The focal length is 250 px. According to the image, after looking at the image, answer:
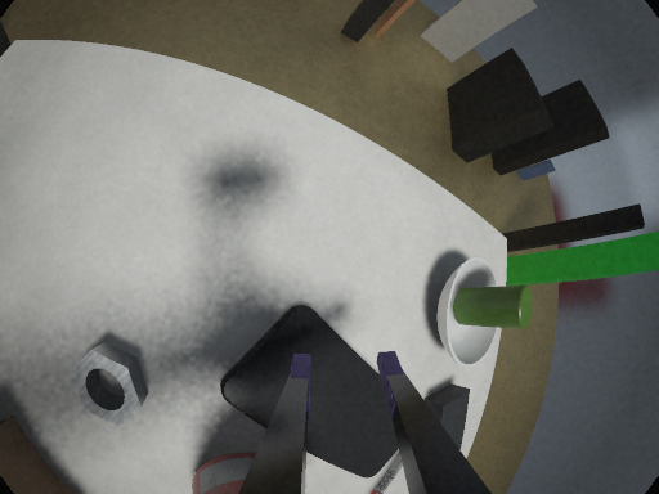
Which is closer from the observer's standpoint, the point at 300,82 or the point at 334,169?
the point at 334,169

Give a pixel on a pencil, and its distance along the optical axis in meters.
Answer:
[389, 476], 0.154 meters

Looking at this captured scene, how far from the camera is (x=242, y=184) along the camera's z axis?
14.5 cm

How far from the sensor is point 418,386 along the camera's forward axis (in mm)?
188

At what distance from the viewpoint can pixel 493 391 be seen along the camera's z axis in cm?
153.5

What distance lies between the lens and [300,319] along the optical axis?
14.2 cm

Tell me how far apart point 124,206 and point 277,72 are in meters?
1.25

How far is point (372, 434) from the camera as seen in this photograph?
0.15 metres

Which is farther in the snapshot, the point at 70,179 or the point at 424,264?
the point at 424,264

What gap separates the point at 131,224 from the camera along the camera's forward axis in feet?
0.36

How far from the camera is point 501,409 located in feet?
5.29

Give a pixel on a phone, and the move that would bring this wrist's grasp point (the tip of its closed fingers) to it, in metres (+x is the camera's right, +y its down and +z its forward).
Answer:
(336, 393), offset (-0.003, 0.043, 0.035)

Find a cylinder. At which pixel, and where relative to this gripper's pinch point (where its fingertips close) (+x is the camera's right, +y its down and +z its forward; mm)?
(494, 306), offset (129, -4, 60)

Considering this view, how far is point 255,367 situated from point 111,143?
0.17m

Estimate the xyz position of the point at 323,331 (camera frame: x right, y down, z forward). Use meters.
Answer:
(-0.004, 0.052, 0.148)

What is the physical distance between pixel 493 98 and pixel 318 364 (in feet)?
6.47

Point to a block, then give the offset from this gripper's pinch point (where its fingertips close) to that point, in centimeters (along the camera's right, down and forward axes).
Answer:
(451, 409), offset (10.2, 9.2, 6.1)

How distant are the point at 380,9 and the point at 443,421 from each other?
1.88 metres

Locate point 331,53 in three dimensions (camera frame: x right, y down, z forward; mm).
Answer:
(12, -1184, 1205)

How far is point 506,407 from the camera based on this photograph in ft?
5.47

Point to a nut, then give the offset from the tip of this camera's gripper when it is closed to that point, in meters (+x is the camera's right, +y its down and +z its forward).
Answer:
[101,394], offset (-0.134, 0.029, -0.031)

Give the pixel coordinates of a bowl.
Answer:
(465, 337)

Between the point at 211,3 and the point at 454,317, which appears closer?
the point at 454,317
